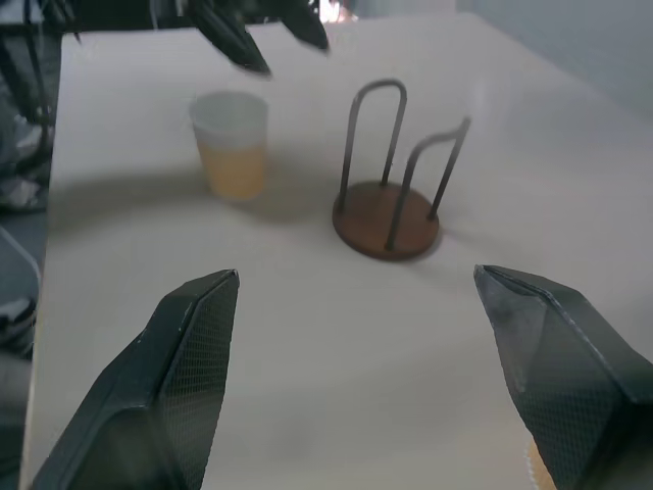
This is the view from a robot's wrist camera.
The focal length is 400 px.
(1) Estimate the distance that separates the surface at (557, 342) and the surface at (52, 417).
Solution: Roughly 0.294 m.
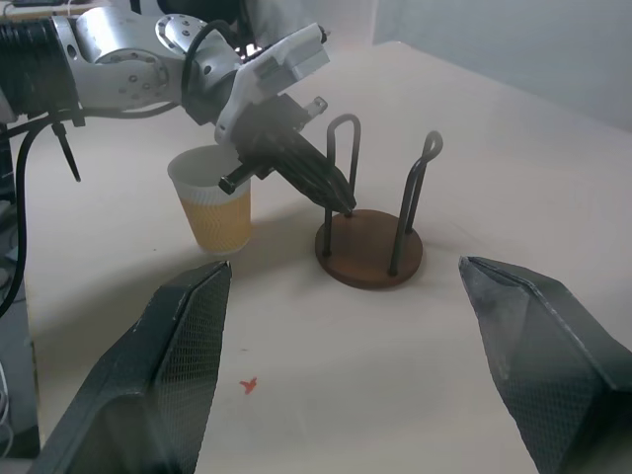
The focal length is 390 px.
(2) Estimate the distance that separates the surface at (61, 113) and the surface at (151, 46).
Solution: Roughly 0.082 m.
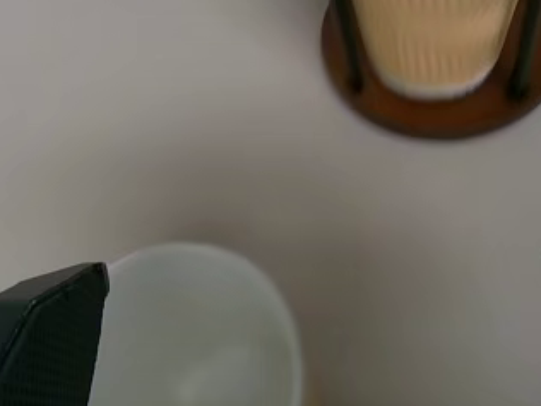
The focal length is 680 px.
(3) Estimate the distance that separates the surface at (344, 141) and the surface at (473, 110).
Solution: Roughly 0.052 m.
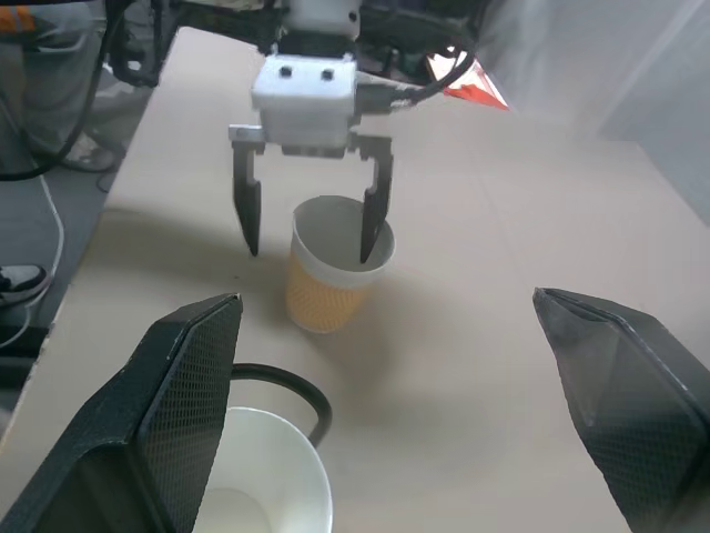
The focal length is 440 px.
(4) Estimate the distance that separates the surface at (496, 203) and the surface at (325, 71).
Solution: Roughly 0.376 m.
